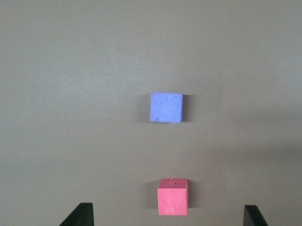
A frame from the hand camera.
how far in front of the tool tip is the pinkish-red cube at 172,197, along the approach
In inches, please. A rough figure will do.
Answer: 14 in
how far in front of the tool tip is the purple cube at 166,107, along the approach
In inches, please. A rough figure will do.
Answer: 14 in
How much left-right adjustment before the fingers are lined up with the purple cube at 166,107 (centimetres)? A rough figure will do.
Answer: left: 3 cm
